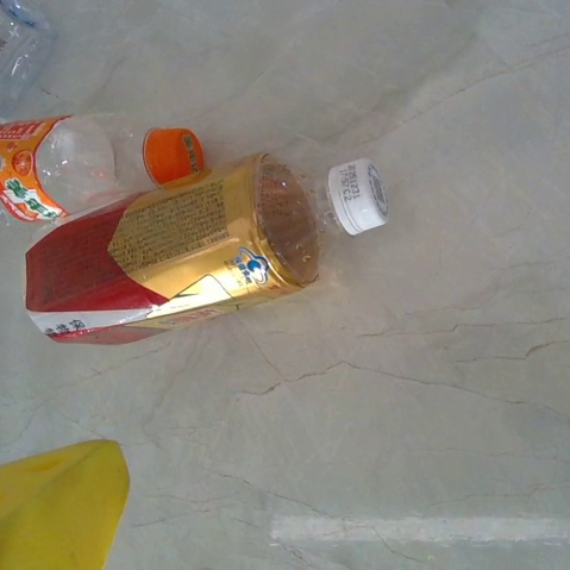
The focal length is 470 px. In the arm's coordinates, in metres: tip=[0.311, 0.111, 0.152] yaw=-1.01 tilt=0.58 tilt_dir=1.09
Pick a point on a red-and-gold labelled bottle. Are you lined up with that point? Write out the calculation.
Red-and-gold labelled bottle: pixel (171, 261)
Spot straight below the gripper: (447, 366)
Error right in the picture ≈ -0.107 m
Error up in the picture ≈ 0.051 m
Picture right, in the arm's axes = (cos(yaw), sin(yaw)) = (cos(-1.01), sin(-1.01)) = (0.532, -0.847)
Picture up, in the arm's axes = (-sin(yaw), cos(yaw)) = (0.847, 0.532)
Move = error right × picture right + error up × picture up = -0.107 × (0.532, -0.847) + 0.051 × (0.847, 0.532) = (-0.014, 0.118) m
Target = tip + move = (0.311, 0.111) + (-0.014, 0.118) = (0.297, 0.229) m
Length of the move = √((-0.014)² + 0.118²) = 0.119 m
Lined up (within 0.02 m)? 0.119 ≥ 0.02, so no
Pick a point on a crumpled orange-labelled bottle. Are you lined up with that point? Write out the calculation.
Crumpled orange-labelled bottle: pixel (41, 166)
Spot straight below the gripper: (447, 366)
Error right in the picture ≈ -0.199 m
Error up in the picture ≈ 0.105 m
Picture right, in the arm's axes = (cos(yaw), sin(yaw)) = (cos(-1.01), sin(-1.01)) = (0.532, -0.847)
Picture up, in the arm's axes = (-sin(yaw), cos(yaw)) = (0.847, 0.532)
Move = error right × picture right + error up × picture up = -0.199 × (0.532, -0.847) + 0.105 × (0.847, 0.532) = (-0.017, 0.224) m
Target = tip + move = (0.311, 0.111) + (-0.017, 0.224) = (0.294, 0.335) m
Length of the move = √((-0.017)² + 0.224²) = 0.225 m
Lined up (within 0.02 m)? 0.225 ≥ 0.02, so no
